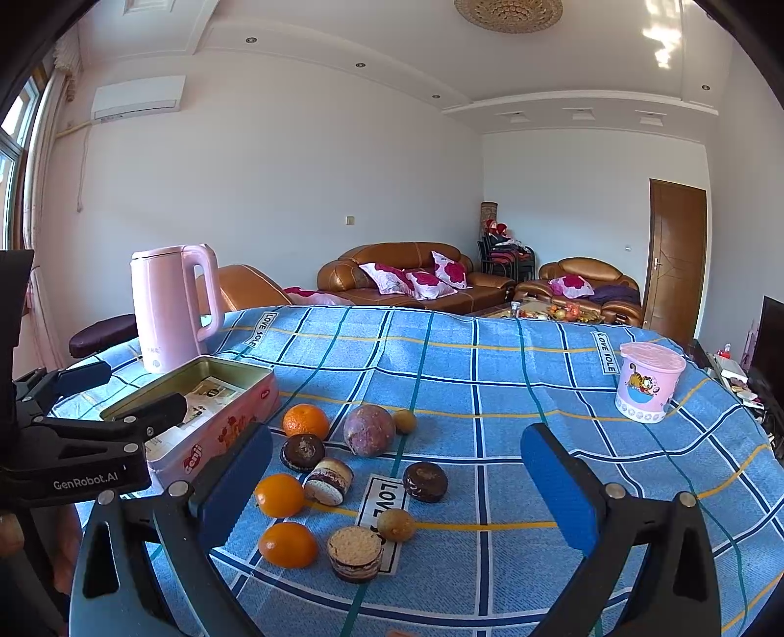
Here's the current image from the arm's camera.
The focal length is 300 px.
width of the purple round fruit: 47 mm
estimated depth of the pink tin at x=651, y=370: 264 mm
